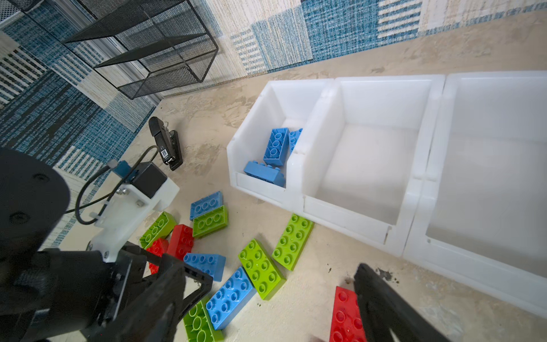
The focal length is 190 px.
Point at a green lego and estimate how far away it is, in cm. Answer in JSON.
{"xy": [265, 274], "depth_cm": 23.7}
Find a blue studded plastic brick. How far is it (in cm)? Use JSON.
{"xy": [236, 292], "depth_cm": 23.8}
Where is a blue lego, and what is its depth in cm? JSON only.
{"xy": [204, 205], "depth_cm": 35.1}
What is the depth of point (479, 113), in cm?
20.7
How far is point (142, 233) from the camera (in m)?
0.40
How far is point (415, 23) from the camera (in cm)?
36.8
